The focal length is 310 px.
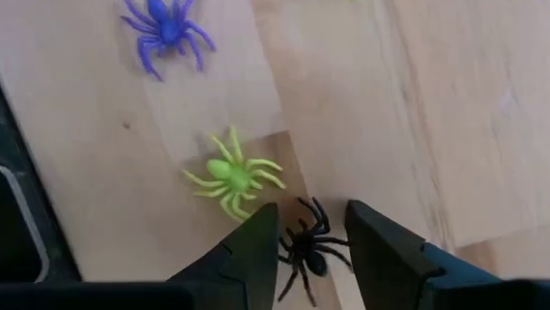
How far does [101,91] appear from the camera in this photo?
0.112m

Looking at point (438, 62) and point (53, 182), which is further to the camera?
point (53, 182)

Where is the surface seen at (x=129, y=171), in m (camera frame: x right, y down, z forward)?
(-0.053, 0.006, 0.115)

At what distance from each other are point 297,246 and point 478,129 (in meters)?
0.072

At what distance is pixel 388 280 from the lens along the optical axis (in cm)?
7.1

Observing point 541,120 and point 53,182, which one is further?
point 53,182

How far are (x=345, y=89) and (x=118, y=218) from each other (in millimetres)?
95

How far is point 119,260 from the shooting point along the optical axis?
121 mm

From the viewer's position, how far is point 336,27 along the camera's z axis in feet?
0.325

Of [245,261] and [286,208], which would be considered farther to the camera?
[286,208]

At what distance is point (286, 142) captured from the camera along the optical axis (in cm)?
10.7

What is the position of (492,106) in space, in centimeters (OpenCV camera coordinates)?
(7.0, -1.6, 9.7)

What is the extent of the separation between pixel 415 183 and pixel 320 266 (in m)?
0.044

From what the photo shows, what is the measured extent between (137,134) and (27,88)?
43 mm

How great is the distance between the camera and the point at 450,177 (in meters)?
0.102

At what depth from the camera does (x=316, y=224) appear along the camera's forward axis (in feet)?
0.357

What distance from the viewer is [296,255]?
11.1 cm

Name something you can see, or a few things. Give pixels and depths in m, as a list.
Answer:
- purple spider [163,22]: 0.104 m
- green spider [230,175]: 0.109 m
